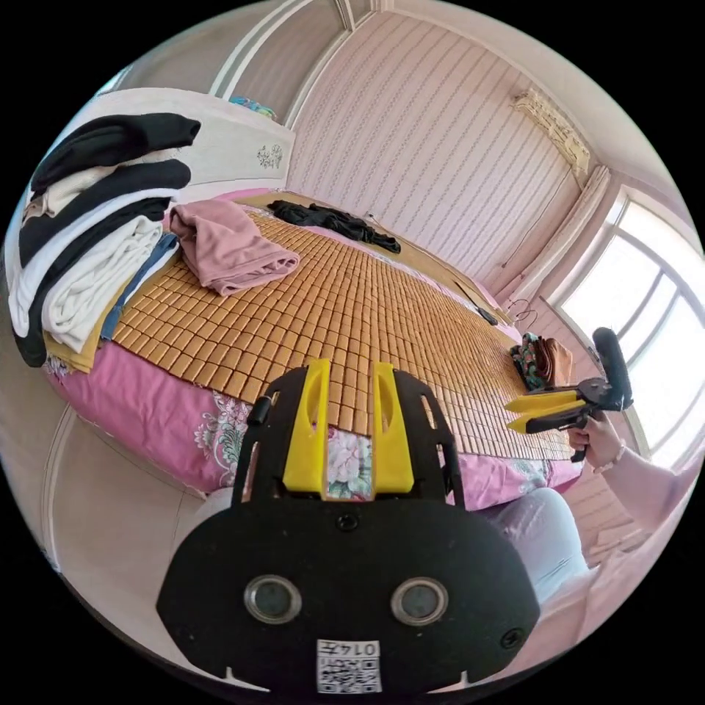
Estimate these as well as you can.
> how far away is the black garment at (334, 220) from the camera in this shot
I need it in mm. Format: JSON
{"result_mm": 935}
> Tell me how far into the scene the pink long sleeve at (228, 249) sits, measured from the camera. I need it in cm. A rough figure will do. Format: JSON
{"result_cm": 38}
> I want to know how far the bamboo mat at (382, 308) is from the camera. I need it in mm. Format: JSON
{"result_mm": 605}
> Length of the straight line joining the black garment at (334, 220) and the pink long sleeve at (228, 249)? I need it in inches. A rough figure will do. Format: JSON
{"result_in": 30}
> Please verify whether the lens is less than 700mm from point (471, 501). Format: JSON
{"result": true}
